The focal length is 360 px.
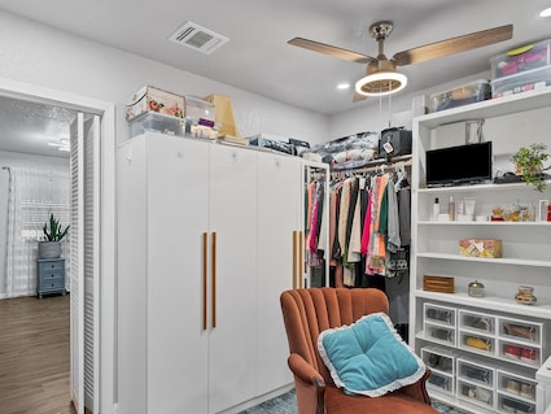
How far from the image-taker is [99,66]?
249cm

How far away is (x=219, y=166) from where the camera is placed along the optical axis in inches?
94.2

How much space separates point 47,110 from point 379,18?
3456 millimetres

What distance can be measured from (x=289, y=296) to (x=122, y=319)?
1.17 metres

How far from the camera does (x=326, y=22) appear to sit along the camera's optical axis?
238cm

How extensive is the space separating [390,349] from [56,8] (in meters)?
2.68

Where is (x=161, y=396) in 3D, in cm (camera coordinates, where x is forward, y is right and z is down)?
(204, -68, 113)

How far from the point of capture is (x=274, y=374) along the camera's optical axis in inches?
105

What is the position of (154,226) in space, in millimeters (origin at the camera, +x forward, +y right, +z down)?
(2075, -715, 119)

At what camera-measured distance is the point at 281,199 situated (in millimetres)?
2802

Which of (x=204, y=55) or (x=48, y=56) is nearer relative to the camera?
(x=48, y=56)

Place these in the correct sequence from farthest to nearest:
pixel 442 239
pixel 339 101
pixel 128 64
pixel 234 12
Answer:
pixel 339 101
pixel 442 239
pixel 128 64
pixel 234 12

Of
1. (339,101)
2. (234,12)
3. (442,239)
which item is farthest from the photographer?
(339,101)

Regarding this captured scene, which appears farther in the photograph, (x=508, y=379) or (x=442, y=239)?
(x=442, y=239)

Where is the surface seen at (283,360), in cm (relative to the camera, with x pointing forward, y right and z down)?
(276, 5, 120)

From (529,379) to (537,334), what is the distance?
29cm

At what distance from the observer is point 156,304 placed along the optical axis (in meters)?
2.05

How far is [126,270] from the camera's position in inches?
90.1

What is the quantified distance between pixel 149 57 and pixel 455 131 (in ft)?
8.13

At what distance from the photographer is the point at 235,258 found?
8.08 feet

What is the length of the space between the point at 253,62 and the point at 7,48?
164 cm

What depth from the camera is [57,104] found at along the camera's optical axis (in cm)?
230
